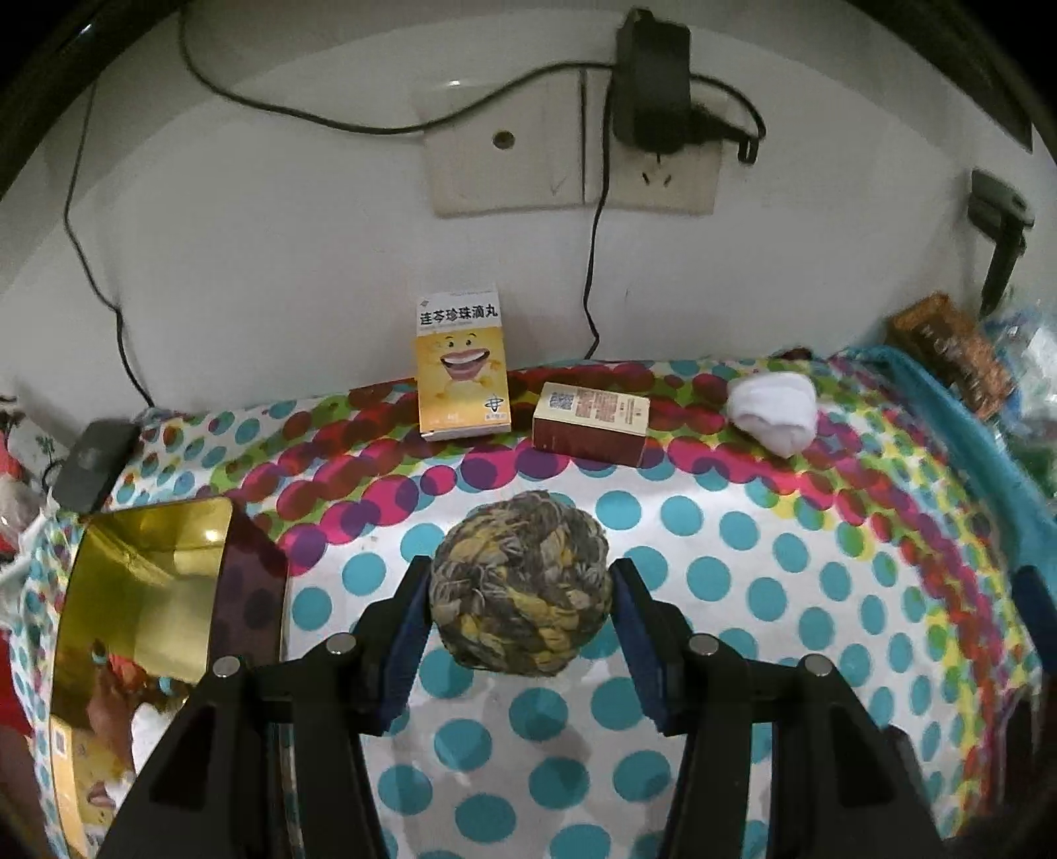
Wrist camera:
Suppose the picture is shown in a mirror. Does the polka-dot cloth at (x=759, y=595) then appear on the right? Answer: No
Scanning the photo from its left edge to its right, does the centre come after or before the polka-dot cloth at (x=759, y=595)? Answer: Before
